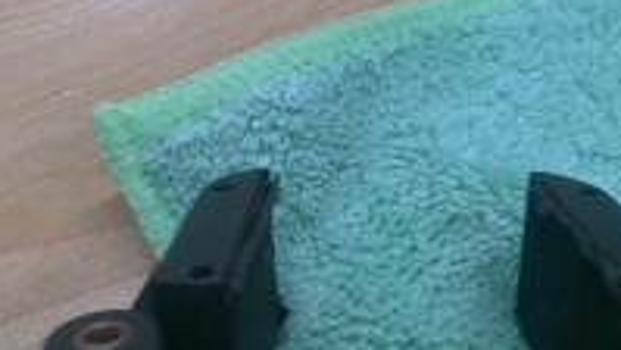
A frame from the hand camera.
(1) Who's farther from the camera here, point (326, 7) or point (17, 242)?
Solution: point (326, 7)
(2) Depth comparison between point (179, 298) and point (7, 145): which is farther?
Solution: point (7, 145)
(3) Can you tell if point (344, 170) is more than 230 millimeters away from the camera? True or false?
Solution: false
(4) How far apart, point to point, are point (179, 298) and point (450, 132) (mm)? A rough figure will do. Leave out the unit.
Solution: 59
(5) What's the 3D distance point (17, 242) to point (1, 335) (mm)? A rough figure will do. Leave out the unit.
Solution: 16
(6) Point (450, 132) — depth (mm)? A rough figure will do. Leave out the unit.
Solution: 115
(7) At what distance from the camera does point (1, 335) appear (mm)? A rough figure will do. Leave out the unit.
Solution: 107
